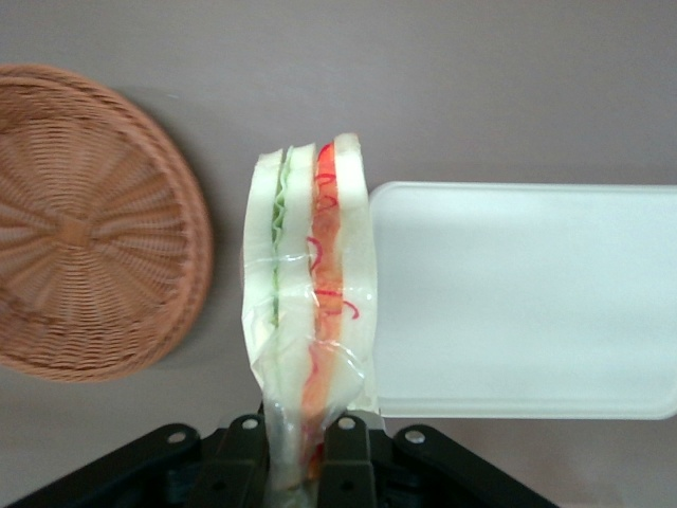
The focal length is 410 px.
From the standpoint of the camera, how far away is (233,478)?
8.7cm

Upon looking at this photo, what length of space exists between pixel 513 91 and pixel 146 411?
1.731 feet

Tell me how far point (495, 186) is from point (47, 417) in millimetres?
570

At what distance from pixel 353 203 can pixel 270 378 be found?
0.072 m

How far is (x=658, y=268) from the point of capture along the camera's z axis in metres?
0.433

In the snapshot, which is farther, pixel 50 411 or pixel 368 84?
pixel 50 411

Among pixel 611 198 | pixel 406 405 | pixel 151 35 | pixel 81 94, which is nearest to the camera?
pixel 81 94

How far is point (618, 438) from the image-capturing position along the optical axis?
0.491 metres

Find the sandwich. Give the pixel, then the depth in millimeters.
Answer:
(313,308), 137 millimeters

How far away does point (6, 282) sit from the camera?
42.2 centimetres

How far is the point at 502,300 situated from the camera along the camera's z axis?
44.2 centimetres

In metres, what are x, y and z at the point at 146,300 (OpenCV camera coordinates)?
(-0.204, 0.042, 0.429)

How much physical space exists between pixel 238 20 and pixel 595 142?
14.23 inches

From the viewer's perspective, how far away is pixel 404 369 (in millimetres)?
464

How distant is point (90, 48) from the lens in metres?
0.379

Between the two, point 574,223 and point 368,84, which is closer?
point 368,84

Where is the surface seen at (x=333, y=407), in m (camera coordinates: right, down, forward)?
(-0.002, 0.045, 0.125)

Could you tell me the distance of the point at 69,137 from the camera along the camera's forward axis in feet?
1.265
